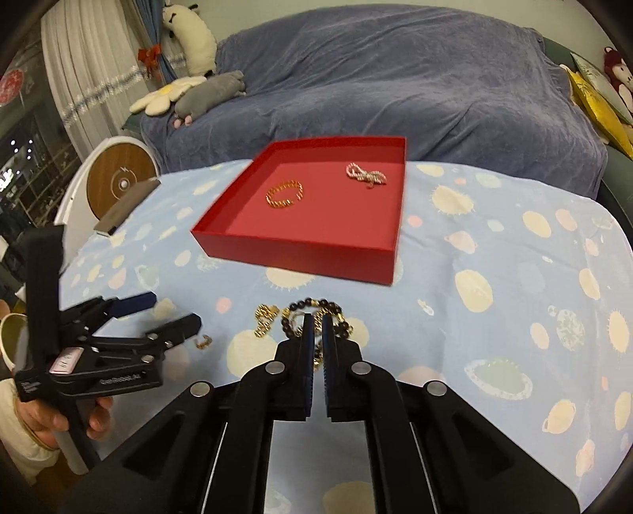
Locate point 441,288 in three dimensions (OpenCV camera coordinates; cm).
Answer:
(12.1, 3.1, 21.3)

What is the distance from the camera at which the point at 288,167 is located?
42.6 cm

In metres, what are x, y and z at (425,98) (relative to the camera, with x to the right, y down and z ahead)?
(0.368, -0.533, 0.634)

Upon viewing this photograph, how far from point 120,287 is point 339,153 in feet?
1.42

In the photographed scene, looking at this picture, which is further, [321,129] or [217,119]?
[217,119]

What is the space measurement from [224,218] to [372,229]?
0.20 metres

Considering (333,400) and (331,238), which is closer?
(333,400)

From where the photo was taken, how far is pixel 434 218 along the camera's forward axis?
0.910 feet

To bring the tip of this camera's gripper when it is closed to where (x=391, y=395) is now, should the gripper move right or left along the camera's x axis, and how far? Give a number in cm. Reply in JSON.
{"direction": "right", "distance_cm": 2.2}

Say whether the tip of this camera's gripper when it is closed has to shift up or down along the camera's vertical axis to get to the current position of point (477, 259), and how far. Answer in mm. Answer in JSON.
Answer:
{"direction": "up", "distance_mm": 34}

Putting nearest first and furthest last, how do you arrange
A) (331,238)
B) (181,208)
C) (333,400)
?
1. (333,400)
2. (331,238)
3. (181,208)

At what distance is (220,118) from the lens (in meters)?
0.91

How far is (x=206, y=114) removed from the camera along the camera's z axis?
1001 mm

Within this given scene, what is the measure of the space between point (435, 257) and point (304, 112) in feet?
2.49

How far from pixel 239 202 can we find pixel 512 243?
15.16 inches

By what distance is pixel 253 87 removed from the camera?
1144 mm

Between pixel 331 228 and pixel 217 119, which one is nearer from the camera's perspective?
pixel 331 228

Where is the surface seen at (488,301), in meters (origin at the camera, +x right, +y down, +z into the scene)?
(0.168, 0.043, 0.192)

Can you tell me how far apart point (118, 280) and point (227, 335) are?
273 millimetres

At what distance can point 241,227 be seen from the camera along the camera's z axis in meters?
0.34

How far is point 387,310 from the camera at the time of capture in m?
0.21

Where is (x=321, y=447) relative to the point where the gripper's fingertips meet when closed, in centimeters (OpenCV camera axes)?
(0.2, 10.9, 1.4)

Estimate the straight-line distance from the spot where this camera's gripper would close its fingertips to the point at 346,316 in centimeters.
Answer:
9.5

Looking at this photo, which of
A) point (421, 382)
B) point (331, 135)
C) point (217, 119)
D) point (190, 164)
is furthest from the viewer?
point (190, 164)

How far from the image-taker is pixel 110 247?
0.40 metres

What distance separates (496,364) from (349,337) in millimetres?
138

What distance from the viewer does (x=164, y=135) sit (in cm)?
101.8
